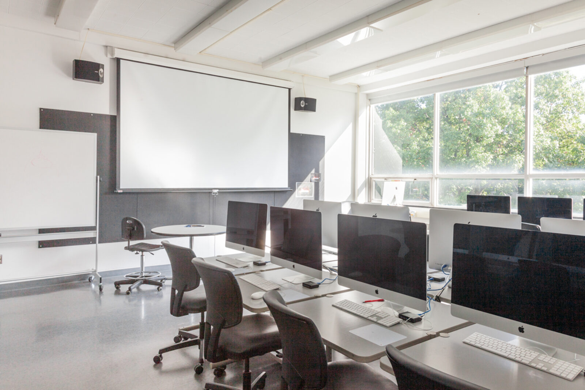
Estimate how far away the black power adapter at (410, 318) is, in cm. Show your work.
Edge pixels: (399, 313), (420, 321)
Actual size ~ 11.6 cm
Size in the image = sqrt((420 - 399)**2 + (321 - 313)**2) = 22 px
Focal length ~ 360 px
Distance from the camera = focal length * actual size / size in the image = 360 * 11.6 / 22 = 189.8 cm
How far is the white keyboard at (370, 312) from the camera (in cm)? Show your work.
Edge pixels: (336, 302), (396, 324)
Actual size ~ 33.5 cm
Size in the image = sqrt((396 - 336)**2 + (324 - 302)**2) = 64 px
Distance from the camera = focal length * actual size / size in the image = 360 * 33.5 / 64 = 188.4 cm
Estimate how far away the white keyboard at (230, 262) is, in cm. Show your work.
Edge pixels: (216, 256), (247, 267)
Actual size ~ 27.0 cm
Size in the image = sqrt((247 - 216)**2 + (267 - 256)**2) = 33 px
Distance from the camera = focal length * actual size / size in the image = 360 * 27.0 / 33 = 294.5 cm
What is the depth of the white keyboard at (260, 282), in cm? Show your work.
Edge pixels: (239, 277), (280, 287)
Actual size ~ 28.2 cm
Size in the image = sqrt((280 - 239)**2 + (287 - 277)**2) = 42 px
Distance from the camera = focal length * actual size / size in the image = 360 * 28.2 / 42 = 241.7 cm
